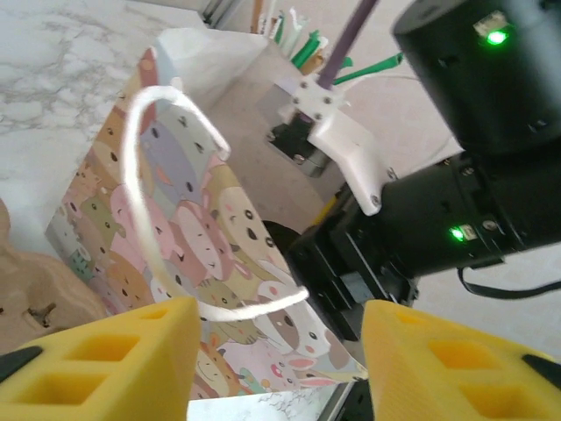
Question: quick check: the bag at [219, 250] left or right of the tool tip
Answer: left

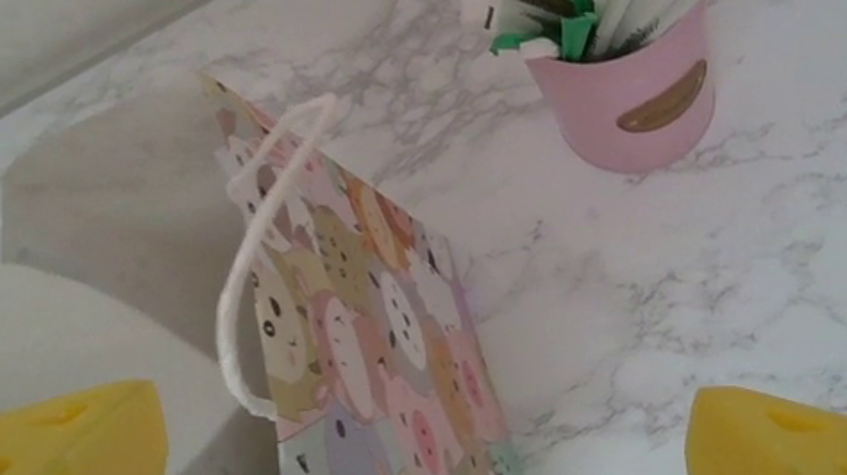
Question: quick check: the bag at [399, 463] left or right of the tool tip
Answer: left

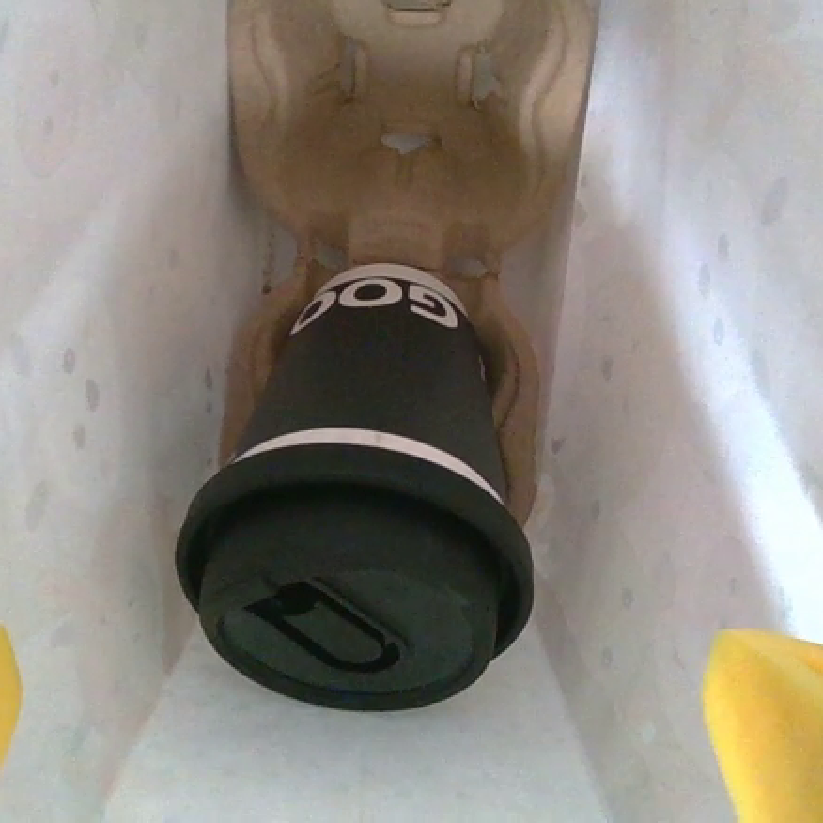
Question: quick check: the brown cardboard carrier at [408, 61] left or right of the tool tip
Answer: right

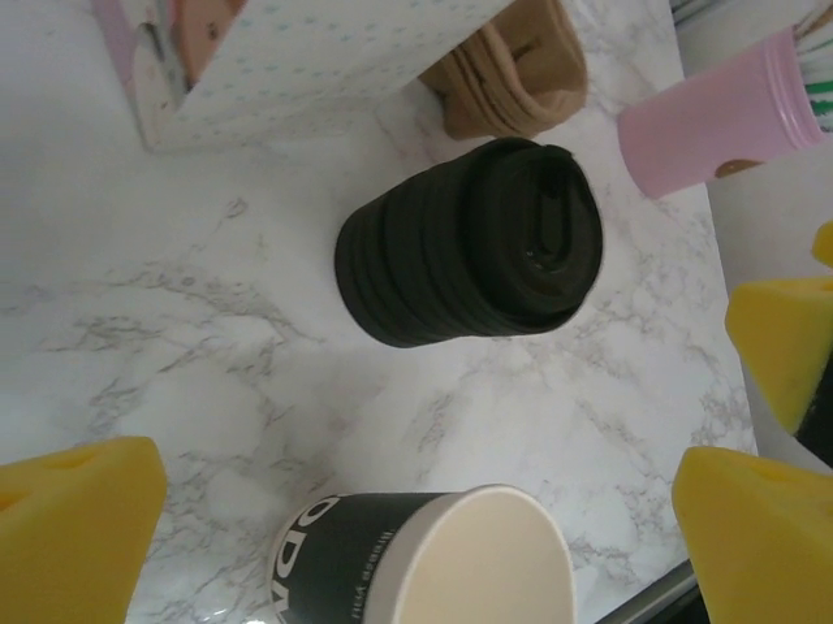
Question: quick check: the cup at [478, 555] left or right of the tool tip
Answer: right

